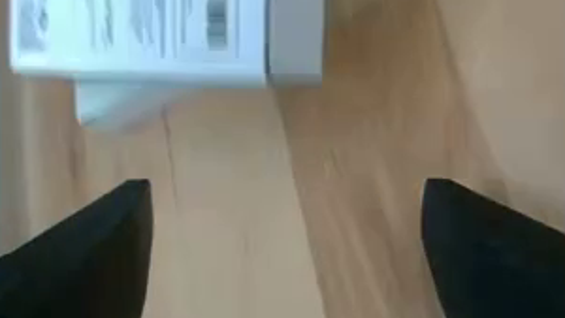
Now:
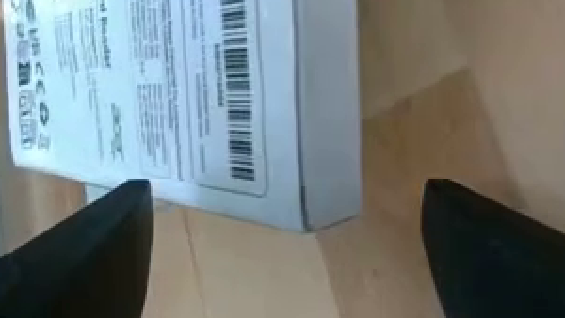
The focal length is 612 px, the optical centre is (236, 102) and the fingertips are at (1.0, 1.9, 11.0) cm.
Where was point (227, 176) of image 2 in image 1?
[203, 44]
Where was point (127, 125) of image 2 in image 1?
[118, 14]
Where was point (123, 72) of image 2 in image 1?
out of view
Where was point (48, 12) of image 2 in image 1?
out of view
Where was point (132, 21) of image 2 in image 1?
out of view
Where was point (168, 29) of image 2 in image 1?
out of view
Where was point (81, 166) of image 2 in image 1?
[74, 59]
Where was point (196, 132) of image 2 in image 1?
[180, 10]
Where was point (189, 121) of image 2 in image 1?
[174, 1]
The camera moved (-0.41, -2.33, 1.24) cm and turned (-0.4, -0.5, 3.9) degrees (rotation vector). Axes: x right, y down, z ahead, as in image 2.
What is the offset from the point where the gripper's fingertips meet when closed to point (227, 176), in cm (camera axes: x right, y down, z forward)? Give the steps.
In image 1: (203, 44)
Lens distortion: small
With the camera's turn undone = (203, 44) rotated by (0.4, 0.5, -3.9) degrees = (204, 42)
Shift in y = 42 - 176 = -134 px
Pixels from centre = 42 - 102 = -60 px
Depth = (focal length * move down - pixels from centre * move ahead) / shift = (612 * (-2.33) - (-60) * 1.24) / (-134) = (-1425.96 - (-74.4)) / (-134) = -1351.56 / (-134) = 10.1 cm
Right of the camera = (x - centre x) * depth / focal length = (227 - 236) * 10.1 / 612 = -0.1 cm
Down from the camera = (y - centre y) * depth / focal length = (176 - 102) * 10.1 / 612 = 1.2 cm
From the fingertips = (right, down, depth) - fingertips = (-0.1, 1.2, 10.1) - (1.0, 1.9, 11.0) = (-1.1, -0.7, -0.9) cm
Between the fingers? yes
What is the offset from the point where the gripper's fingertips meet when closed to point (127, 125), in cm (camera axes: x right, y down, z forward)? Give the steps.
In image 1: (118, 14)
Lens distortion: small
With the camera's turn undone = (118, 14) rotated by (0.4, 0.5, -3.9) degrees = (118, 18)
Shift in y = 18 - 125 = -107 px
Pixels from centre = 18 - 102 = -84 px
Depth = (focal length * move down - pixels from centre * move ahead) / shift = (612 * (-2.33) - (-84) * 1.24) / (-107) = (-1425.96 - (-104.16)) / (-107) = -1321.8 / (-107) = 12.4 cm
Right of the camera = (x - centre x) * depth / focal length = (127 - 236) * 12.4 / 612 = -2.2 cm
Down from the camera = (y - centre y) * depth / focal length = (125 - 102) * 12.4 / 612 = 0.5 cm
From the fingertips = (right, down, depth) - fingertips = (-2.2, 0.5, 12.4) - (1.0, 1.9, 11.0) = (-3.2, -1.4, 1.4) cm
Between the fingers? no
